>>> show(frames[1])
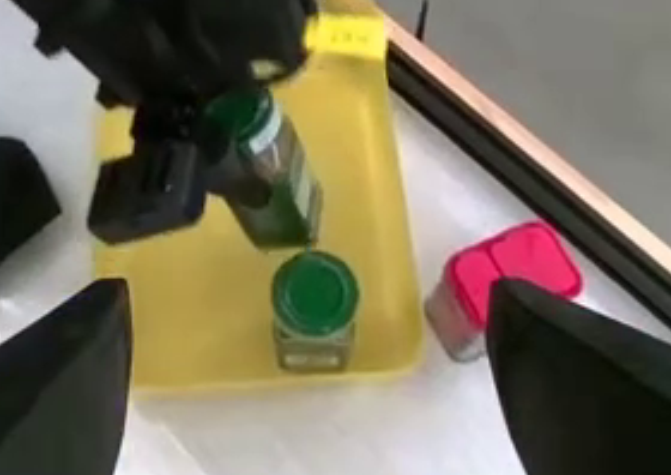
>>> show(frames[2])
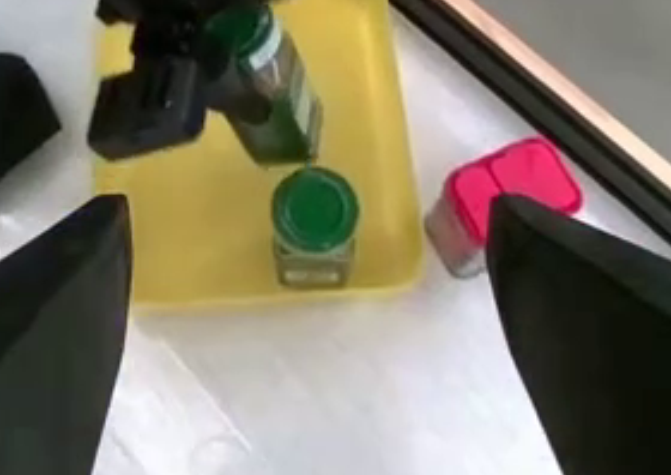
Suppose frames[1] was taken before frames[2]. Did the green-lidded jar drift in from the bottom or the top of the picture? the bottom
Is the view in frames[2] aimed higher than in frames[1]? no
